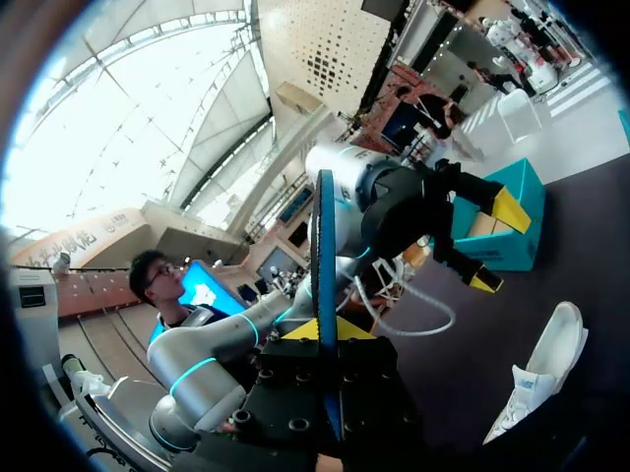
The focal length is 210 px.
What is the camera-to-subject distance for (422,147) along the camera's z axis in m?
5.43

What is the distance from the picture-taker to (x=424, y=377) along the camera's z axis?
0.43 metres

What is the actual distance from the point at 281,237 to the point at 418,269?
7.26 metres

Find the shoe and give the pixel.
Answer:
(541, 378)

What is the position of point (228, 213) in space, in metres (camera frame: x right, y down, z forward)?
(-4.097, -1.137, 7.673)

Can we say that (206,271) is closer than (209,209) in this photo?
Yes

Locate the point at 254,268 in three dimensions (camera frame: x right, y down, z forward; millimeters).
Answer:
(-2933, 1059, 7669)

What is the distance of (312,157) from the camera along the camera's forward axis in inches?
14.54

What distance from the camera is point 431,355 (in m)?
0.47

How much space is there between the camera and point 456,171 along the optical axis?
15.7 cm

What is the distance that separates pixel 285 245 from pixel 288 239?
0.885ft

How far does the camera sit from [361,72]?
5232mm

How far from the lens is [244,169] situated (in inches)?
297.38

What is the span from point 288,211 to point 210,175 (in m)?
3.41

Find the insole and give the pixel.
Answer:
(325,247)

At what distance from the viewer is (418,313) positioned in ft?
2.22

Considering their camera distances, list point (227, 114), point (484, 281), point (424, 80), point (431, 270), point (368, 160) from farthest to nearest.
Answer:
point (227, 114), point (424, 80), point (431, 270), point (368, 160), point (484, 281)

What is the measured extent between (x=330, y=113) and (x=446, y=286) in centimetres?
800.9

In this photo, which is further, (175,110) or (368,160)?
(175,110)
